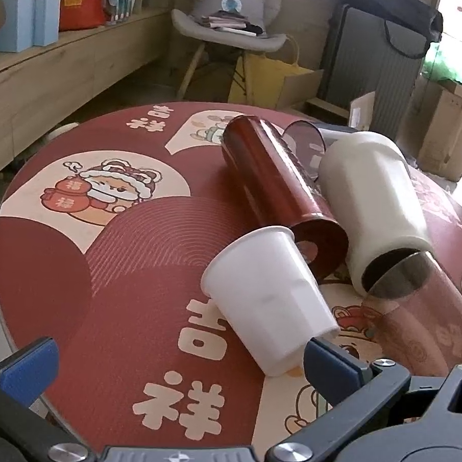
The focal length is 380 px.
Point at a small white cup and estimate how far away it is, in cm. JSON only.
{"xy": [268, 296], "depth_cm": 19.0}
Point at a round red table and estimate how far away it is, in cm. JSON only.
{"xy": [103, 302], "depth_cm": 23.5}
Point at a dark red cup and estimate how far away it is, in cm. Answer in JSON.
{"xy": [280, 190], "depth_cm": 26.5}
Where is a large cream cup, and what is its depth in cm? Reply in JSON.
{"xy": [371, 200], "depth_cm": 25.9}
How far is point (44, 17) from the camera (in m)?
0.70
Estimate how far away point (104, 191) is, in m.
0.33
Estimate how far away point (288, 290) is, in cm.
19.0
